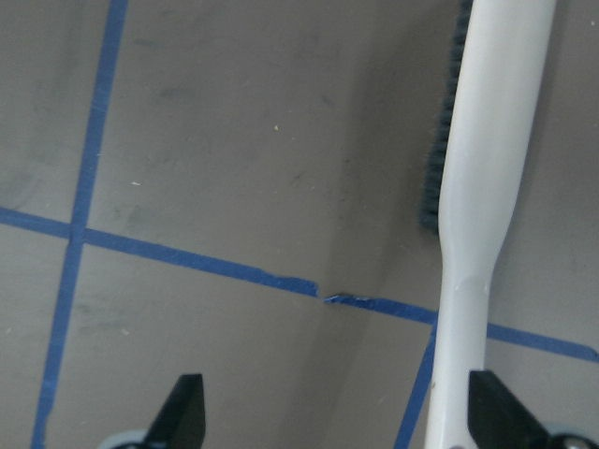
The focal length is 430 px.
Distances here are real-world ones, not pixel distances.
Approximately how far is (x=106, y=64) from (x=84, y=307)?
5.92 inches

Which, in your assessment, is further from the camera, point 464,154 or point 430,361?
point 430,361

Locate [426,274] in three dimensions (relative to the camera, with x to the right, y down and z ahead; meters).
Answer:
(0.080, 0.031, 0.278)

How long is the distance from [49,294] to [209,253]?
0.105 meters

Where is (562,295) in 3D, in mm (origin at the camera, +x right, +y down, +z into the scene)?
(170, 45, 281)

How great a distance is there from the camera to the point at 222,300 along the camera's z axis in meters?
0.278

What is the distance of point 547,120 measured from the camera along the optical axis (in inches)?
10.34

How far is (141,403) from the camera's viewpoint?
288 millimetres

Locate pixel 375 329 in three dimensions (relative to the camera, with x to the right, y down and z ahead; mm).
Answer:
(49, 68, 283)

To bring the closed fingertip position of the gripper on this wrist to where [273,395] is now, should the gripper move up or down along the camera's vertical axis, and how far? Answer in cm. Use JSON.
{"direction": "down", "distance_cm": 5.5}

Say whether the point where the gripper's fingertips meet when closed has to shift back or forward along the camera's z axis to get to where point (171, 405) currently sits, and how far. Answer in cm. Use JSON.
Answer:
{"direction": "back", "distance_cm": 3.7}

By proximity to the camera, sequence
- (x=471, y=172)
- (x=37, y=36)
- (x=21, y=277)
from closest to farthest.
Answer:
(x=471, y=172) → (x=37, y=36) → (x=21, y=277)

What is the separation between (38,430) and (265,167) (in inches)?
9.19

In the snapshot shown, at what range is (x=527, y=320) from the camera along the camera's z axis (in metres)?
0.284

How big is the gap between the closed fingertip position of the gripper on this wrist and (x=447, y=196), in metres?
0.113

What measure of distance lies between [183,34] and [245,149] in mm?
74

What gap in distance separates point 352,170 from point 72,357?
0.217 metres

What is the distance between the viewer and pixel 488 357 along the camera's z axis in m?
0.288

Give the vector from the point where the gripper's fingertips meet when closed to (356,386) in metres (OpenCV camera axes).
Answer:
(0.025, 0.049, 0.129)

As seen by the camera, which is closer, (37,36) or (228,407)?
(37,36)

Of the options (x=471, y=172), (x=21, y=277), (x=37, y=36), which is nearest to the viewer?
(x=471, y=172)

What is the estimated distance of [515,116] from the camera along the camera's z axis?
21.1 cm

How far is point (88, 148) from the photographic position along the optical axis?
0.261m

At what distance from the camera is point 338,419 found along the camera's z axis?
29.3 cm

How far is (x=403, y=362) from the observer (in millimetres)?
287

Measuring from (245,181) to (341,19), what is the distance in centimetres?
11.0

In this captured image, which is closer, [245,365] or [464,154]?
[464,154]
